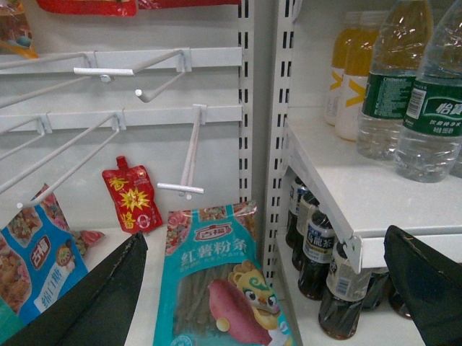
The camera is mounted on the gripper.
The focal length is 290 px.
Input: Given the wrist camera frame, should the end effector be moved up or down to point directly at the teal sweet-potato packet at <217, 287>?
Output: down
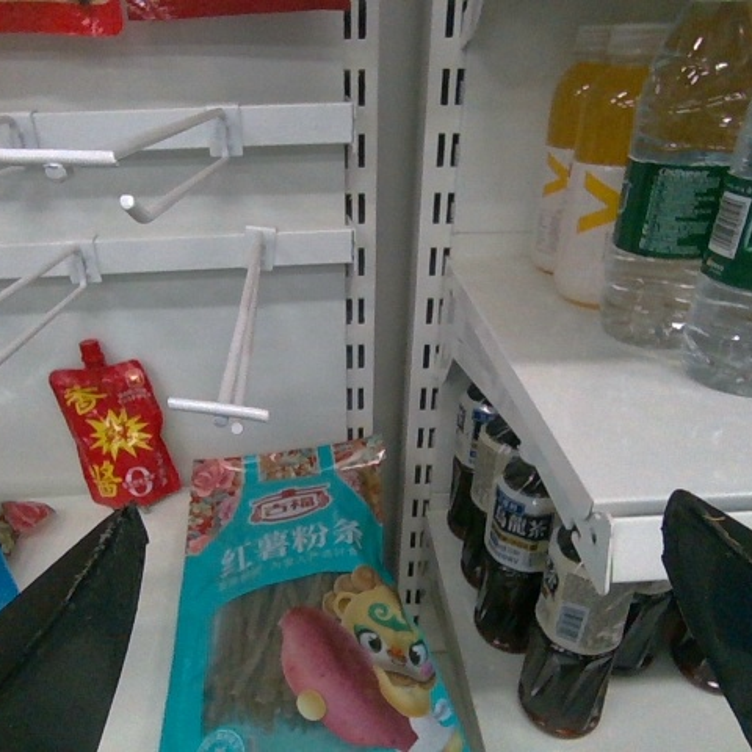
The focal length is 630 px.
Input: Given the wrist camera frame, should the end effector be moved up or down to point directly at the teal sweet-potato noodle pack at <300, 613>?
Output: down
